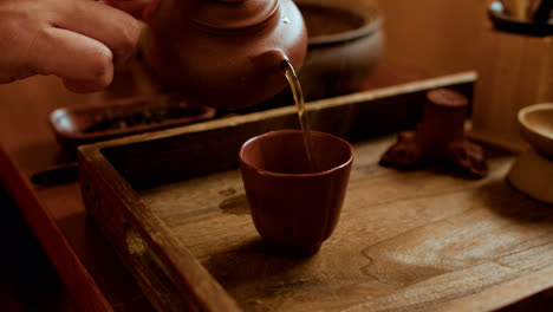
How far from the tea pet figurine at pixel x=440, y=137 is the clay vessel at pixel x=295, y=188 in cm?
About 17.2 centimetres.
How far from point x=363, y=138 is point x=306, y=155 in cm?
About 14.2 centimetres.
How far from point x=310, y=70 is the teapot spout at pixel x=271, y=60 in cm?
About 17.1 centimetres.
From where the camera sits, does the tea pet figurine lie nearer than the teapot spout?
Nope.
